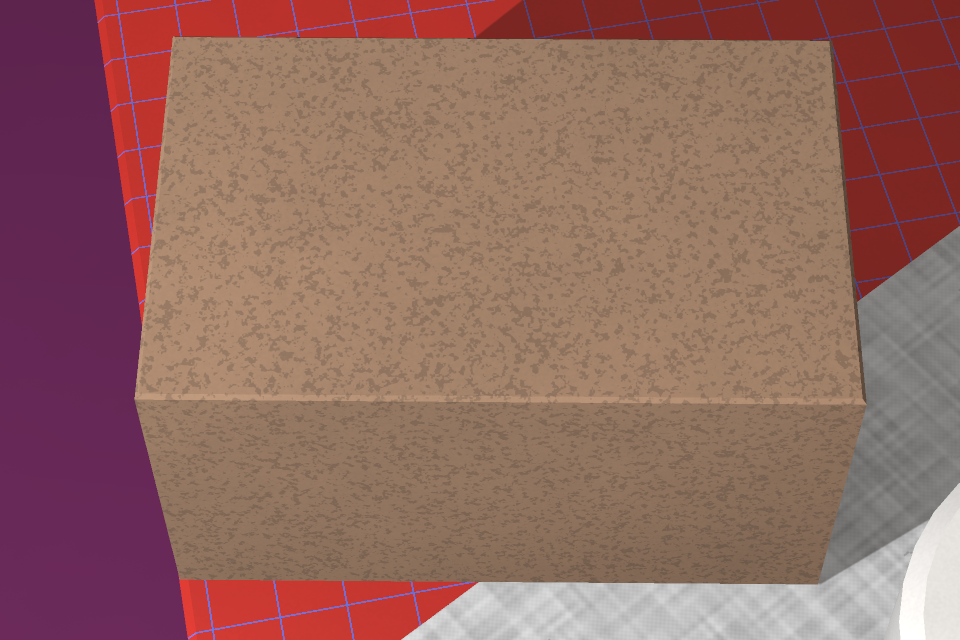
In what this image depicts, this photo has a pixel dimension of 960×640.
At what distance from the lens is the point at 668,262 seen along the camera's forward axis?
1.423 feet

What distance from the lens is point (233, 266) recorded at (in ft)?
1.422

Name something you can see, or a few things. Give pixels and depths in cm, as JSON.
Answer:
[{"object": "box", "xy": [501, 310], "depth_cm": 42.8}]

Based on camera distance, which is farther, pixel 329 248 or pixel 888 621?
pixel 888 621

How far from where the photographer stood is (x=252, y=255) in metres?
0.435

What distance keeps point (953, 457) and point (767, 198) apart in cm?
9.0

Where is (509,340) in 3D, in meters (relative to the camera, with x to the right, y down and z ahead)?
(0.005, 0.004, 0.424)

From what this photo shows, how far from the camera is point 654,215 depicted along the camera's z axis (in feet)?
1.442

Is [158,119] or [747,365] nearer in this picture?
[747,365]

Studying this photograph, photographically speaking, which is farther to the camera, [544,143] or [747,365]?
[544,143]

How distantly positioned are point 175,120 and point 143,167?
0.090 metres

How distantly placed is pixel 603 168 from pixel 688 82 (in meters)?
0.027

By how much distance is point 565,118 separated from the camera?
452mm

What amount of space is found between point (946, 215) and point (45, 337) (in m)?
0.798

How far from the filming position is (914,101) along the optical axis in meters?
0.550

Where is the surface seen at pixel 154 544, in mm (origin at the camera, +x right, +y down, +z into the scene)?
(-167, 116, 1183)

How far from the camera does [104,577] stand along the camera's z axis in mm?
1173

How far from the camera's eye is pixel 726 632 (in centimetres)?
47.5
